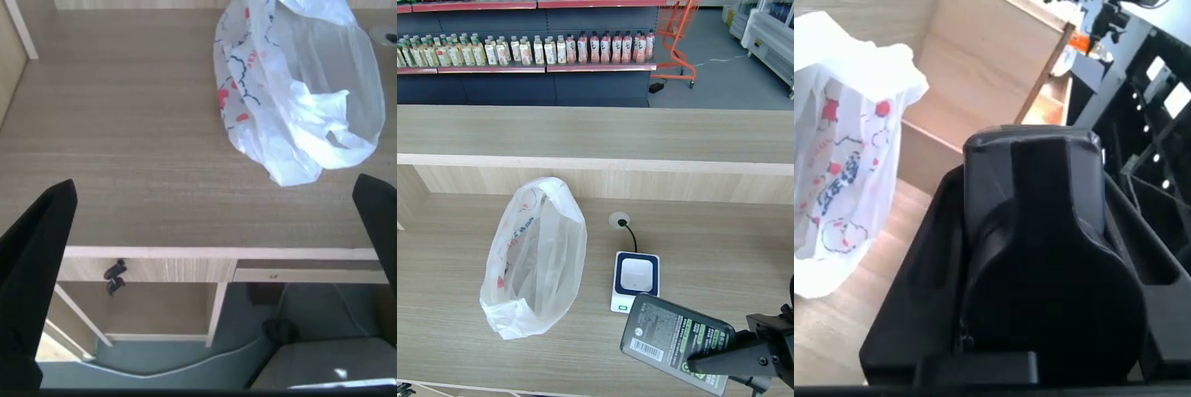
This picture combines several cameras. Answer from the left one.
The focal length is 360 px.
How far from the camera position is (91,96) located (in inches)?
19.94

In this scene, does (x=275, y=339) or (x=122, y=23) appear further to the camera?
(x=275, y=339)

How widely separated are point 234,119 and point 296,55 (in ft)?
0.659

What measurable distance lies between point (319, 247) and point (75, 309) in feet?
1.621

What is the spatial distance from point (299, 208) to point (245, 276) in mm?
126

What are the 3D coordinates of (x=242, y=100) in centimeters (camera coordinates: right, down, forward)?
(5.3, -11.9, 44.0)

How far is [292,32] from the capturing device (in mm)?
580

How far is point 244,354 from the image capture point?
98.5 cm

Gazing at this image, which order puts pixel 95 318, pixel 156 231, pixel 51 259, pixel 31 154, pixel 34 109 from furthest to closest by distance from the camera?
pixel 95 318 > pixel 34 109 > pixel 31 154 > pixel 156 231 > pixel 51 259

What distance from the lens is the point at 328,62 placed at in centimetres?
54.0

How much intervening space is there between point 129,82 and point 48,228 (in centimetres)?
46.6

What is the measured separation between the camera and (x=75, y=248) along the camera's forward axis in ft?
1.243

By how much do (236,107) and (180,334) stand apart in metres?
0.658

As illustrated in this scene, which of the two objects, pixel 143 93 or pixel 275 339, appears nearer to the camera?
pixel 143 93

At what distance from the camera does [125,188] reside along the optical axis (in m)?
0.422

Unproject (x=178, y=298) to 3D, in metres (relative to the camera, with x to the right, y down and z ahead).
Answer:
(-0.055, 0.265, 0.952)

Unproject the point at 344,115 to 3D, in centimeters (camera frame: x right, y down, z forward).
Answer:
(14.3, -8.2, 36.2)

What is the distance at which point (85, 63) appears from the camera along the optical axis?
1.794 ft

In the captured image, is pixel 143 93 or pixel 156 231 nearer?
pixel 156 231

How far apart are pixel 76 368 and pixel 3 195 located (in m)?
0.715

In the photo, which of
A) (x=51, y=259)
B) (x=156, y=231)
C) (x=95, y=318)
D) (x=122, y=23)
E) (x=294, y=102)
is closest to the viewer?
(x=51, y=259)

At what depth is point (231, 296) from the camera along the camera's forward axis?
42.15 inches

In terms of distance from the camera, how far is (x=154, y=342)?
3.244 feet
